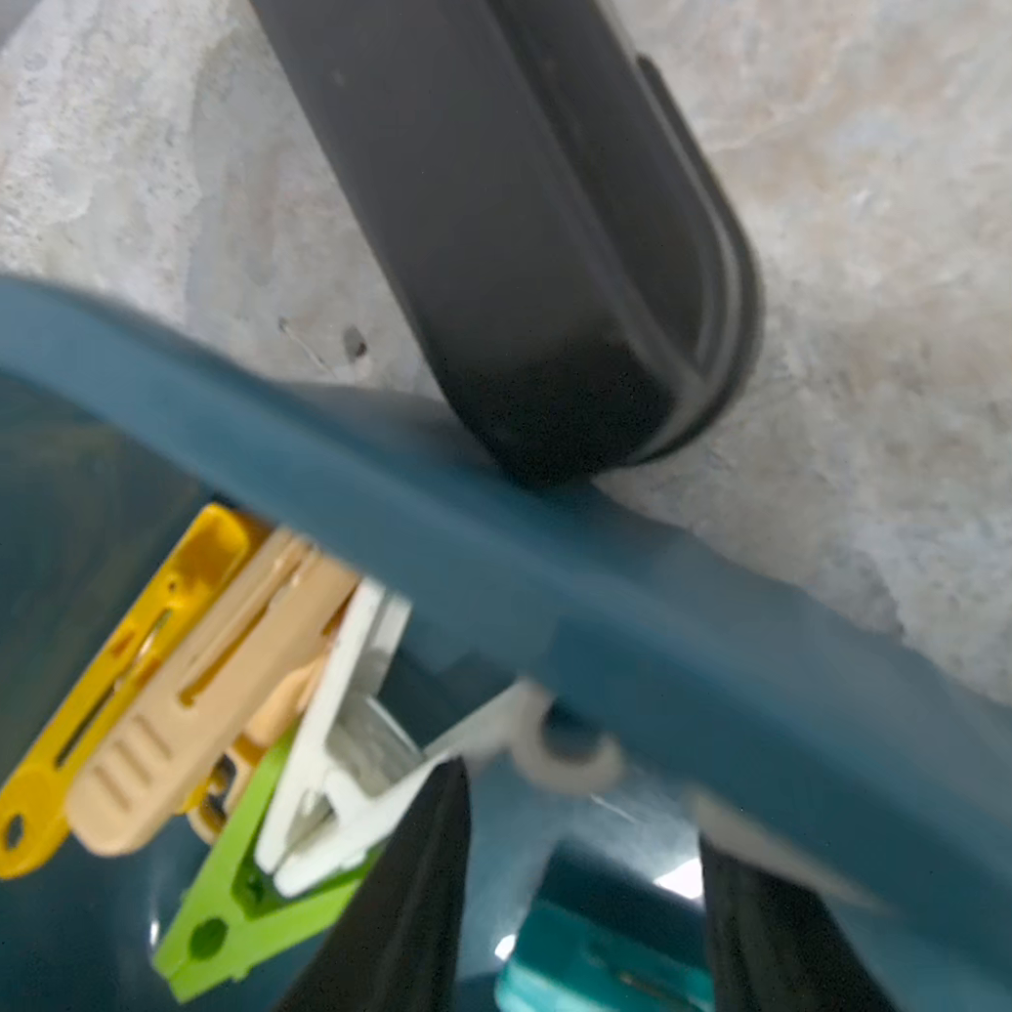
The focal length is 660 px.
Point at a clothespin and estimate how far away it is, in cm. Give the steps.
Pixel: (274, 611)
Edges: (165, 664), (242, 728)
Span in pixels = sqrt((242 - 165)^2 + (728 - 664)^2) = 100 px
Real span ≈ 1.4 cm
Distance from the camera = focal length * real span / span in pixels = 660 * 1.4 / 100 = 9.2 cm
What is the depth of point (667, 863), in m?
0.102
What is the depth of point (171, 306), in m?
0.125
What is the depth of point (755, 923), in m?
0.065
